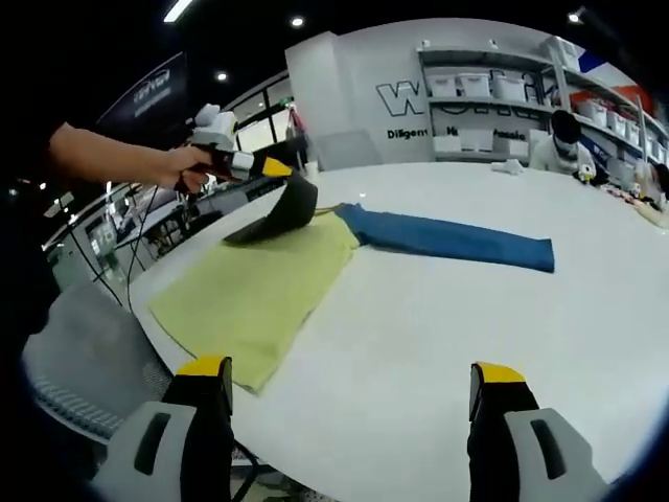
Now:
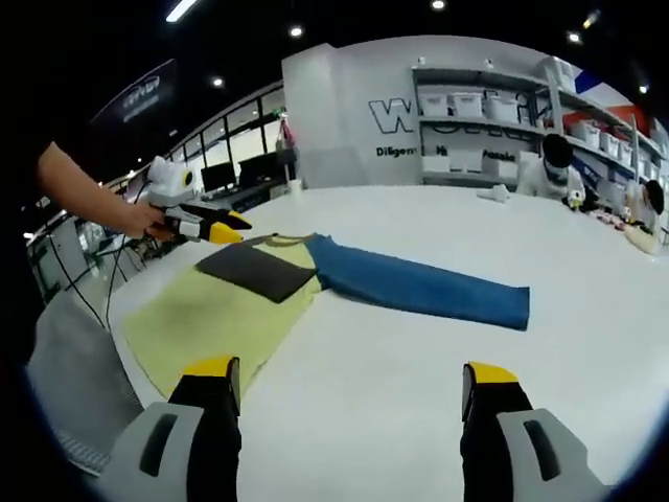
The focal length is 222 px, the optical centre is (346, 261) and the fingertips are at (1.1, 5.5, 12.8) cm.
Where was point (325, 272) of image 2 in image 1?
[362, 230]
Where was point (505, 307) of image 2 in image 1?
[532, 253]
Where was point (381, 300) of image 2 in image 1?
[417, 249]
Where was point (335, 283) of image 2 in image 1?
[372, 239]
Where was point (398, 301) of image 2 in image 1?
[433, 250]
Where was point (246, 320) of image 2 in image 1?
[283, 282]
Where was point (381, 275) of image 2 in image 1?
[414, 231]
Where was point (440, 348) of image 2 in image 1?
[471, 296]
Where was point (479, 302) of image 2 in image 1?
[507, 250]
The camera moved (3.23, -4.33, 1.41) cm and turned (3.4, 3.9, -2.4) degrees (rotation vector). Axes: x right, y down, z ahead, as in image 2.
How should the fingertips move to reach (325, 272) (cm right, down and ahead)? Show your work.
Match in image 1: (362, 230)
Lens distortion: small
Corrected for the turn = (362, 230) rotated by (-3.4, -3.9, 2.4) degrees = (348, 244)
Parallax in y = 244 − 272 = -28 px
Pixels from centre = 244 − 261 = -17 px
Depth = (focal length × move down − pixels from centre × move ahead) ÷ parallax = (222 × (-4.33) − (-17) × 1.41) ÷ (-28) = (-961.26 − (-23.97)) ÷ (-28) = -937.29 ÷ (-28) = 33.5 cm
Right of the camera = (x − centre x) × depth ÷ focal length = (325 − 346) × 33.5 ÷ 222 = -3.2 cm
Down from the camera = (y − centre y) × depth ÷ focal length = (272 − 261) × 33.5 ÷ 222 = 1.7 cm
Offset = (right, down, depth) − fingertips = (-3.2, 1.7, 33.5) − (1.1, 5.5, 12.8) = (-4.3, -3.8, 20.7) cm
Between the fingers? no
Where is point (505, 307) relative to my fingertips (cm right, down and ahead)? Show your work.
Match in image 1: (532, 253)
Lens distortion: too large to triangulate
Depth by eye ≈ 22.4 cm
Right of the camera ≈ 20.1 cm
Down from the camera ≈ 5.7 cm
Offset = (right, down, depth) − fingertips = (20.1, 5.7, 22.4) − (1.1, 5.5, 12.8) = (19.0, 0.2, 9.6) cm
Between the fingers? no
